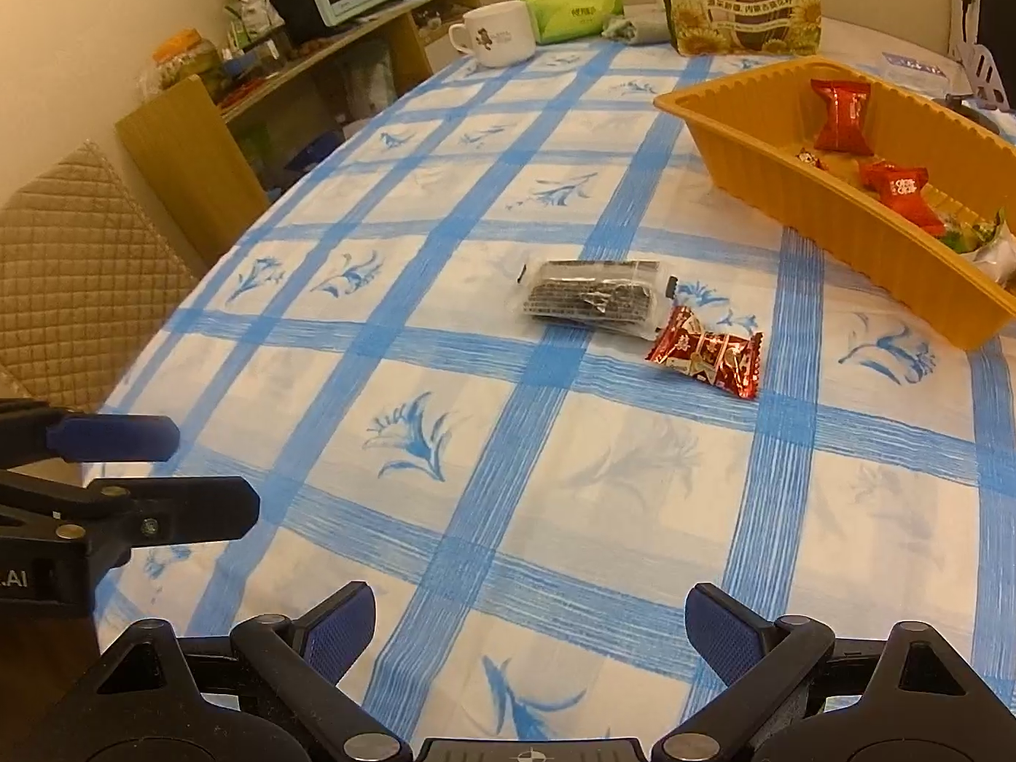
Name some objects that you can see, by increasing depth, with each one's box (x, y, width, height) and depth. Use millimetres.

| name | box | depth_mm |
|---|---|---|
| red candy wrapper | [646, 306, 116, 94] | 241 |
| clear plastic snack packet | [518, 260, 159, 81] | 267 |
| red candy wrapper | [860, 161, 86, 76] | 267 |
| red candy wrapper | [811, 79, 62, 76] | 323 |
| white mug | [448, 0, 88, 67] | 537 |
| plastic jar | [152, 28, 78, 74] | 731 |

